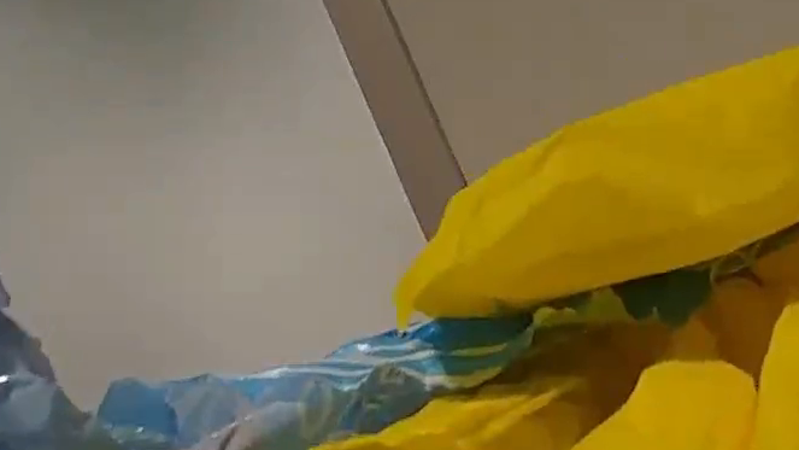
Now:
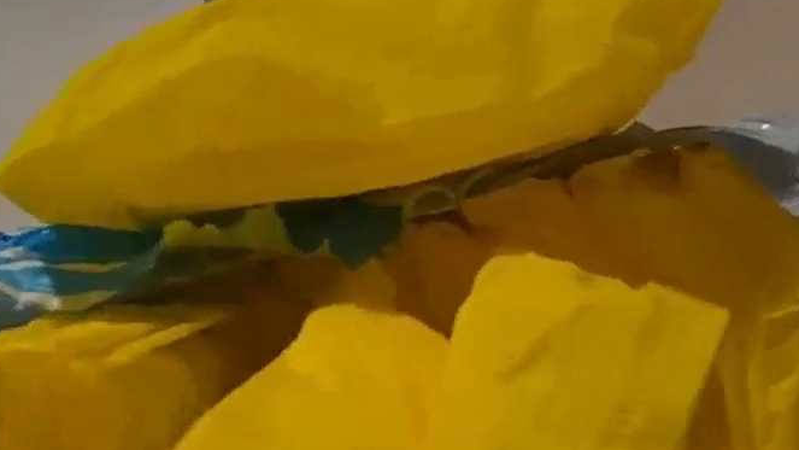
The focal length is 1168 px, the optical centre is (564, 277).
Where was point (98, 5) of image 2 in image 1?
[196, 107]
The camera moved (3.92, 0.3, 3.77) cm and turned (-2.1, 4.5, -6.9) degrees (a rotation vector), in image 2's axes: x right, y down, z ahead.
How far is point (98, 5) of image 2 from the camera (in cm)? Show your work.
Match in image 1: (196, 107)
Lens distortion: too large to triangulate
Estimated depth ≈ 241.1 cm
